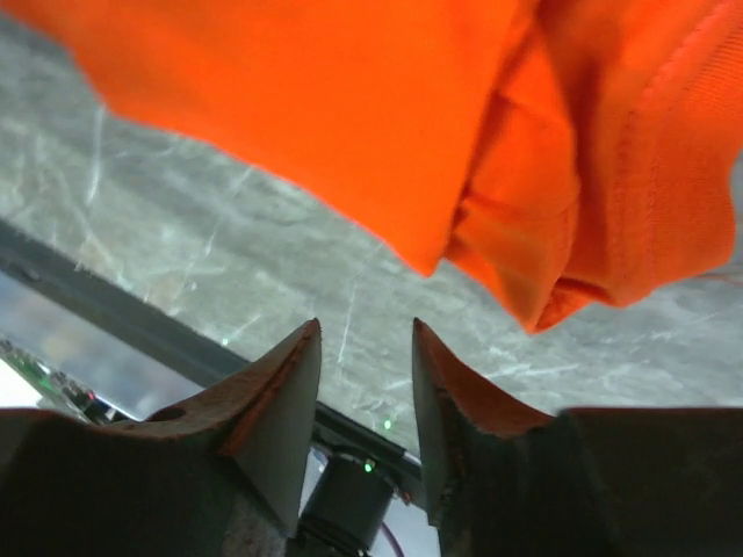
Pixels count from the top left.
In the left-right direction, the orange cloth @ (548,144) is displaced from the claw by 44mm to the right.
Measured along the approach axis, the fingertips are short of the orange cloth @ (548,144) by 10mm.
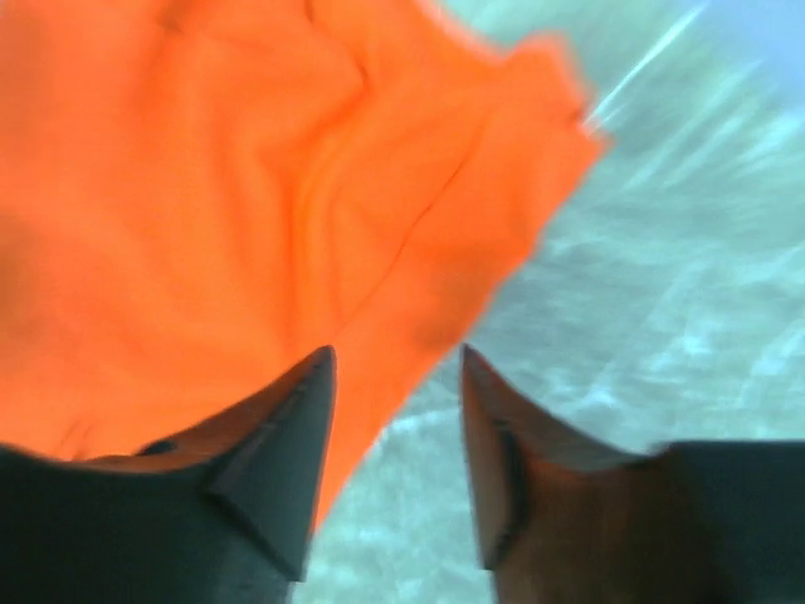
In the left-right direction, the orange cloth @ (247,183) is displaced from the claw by 62mm to the left.
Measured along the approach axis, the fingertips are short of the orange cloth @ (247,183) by 82mm.
